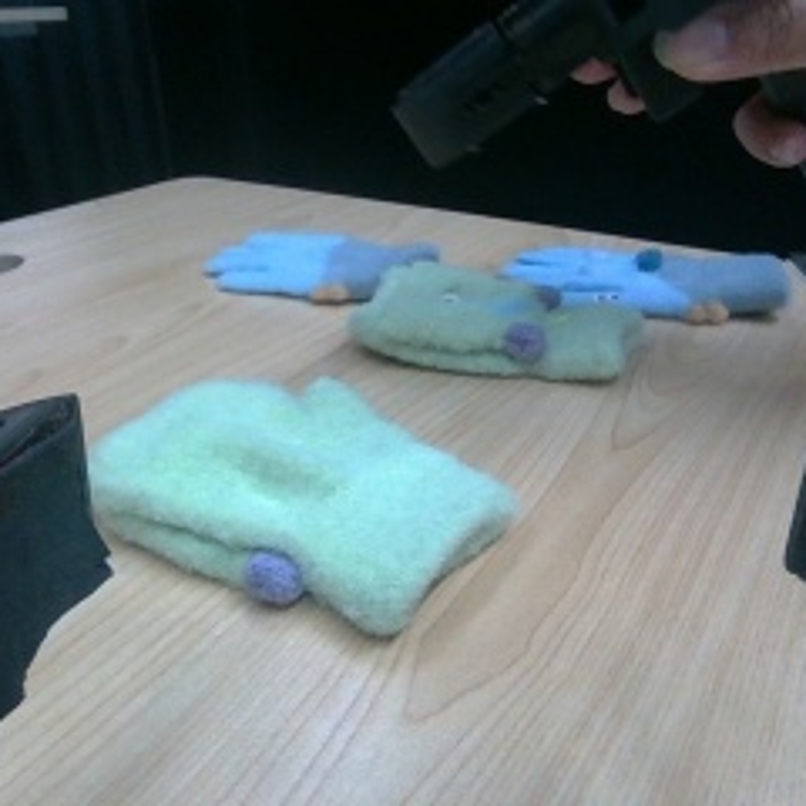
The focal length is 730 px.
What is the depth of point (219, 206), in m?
0.559
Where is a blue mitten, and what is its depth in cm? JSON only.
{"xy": [676, 287], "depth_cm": 35.0}
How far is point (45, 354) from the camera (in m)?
0.326
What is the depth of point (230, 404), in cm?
22.9
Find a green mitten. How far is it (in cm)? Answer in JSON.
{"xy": [260, 481], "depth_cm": 20.6}
